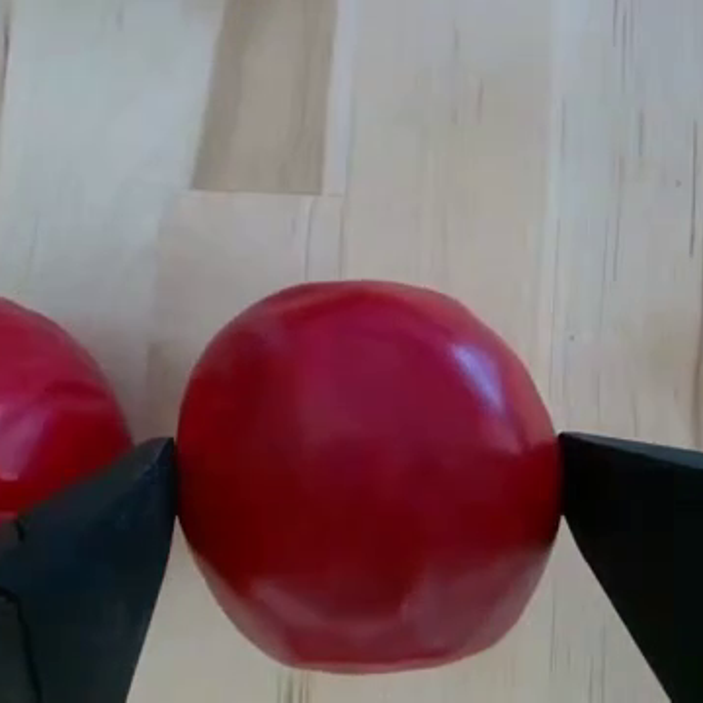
From the fingertips, the distance to the smooth red fruit seen at column 211, row 459 comes to 3 cm.
